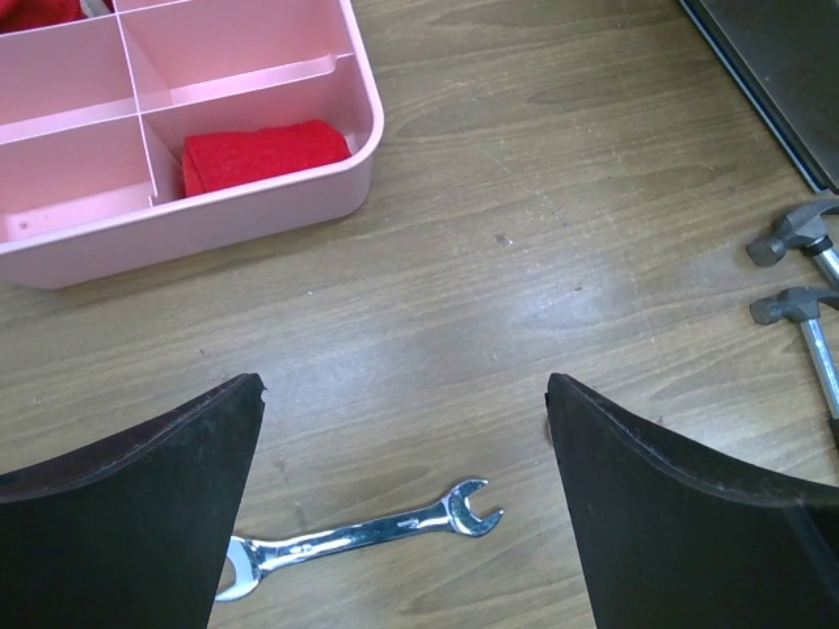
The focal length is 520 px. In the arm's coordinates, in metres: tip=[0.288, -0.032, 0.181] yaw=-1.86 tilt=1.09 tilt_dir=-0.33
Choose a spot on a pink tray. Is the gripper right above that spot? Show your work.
Pink tray: at (102, 97)
Spot straight below the gripper: (391, 411)
Offset right in the picture ≈ -0.186 m
Offset up in the picture ≈ 0.193 m
Picture right, in the arm's axes = (cos(yaw), sin(yaw)) = (cos(-1.86), sin(-1.86)) = (-0.285, -0.958)
Picture up, in the arm's axes = (-sin(yaw), cos(yaw)) = (0.958, -0.285)
Move = offset right × picture right + offset up × picture up = -0.186 × (-0.285, -0.958) + 0.193 × (0.958, -0.285) = (0.238, 0.123) m
Goal = tip + move = (0.288, -0.032) + (0.238, 0.123) = (0.526, 0.091) m
Distance to move = √(0.238² + 0.123²) = 0.268 m
Lined up (within 0.02 m)? 0.268 ≥ 0.02, so no
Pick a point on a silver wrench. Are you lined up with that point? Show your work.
Silver wrench: at (254, 557)
Spot straight below the gripper: (391, 411)
Offset right in the picture ≈ -0.077 m
Offset up in the picture ≈ -0.082 m
Picture right, in the arm's axes = (cos(yaw), sin(yaw)) = (cos(-1.86), sin(-1.86)) = (-0.285, -0.958)
Picture up, in the arm's axes = (-sin(yaw), cos(yaw)) = (0.958, -0.285)
Move = offset right × picture right + offset up × picture up = -0.077 × (-0.285, -0.958) + (-0.082) × (0.958, -0.285) = (-0.057, 0.097) m
Goal = tip + move = (0.288, -0.032) + (-0.057, 0.097) = (0.231, 0.065) m
Distance to move = √((-0.057)² + 0.097²) = 0.113 m
Lined up (within 0.02 m)? 0.113 ≥ 0.02, so no
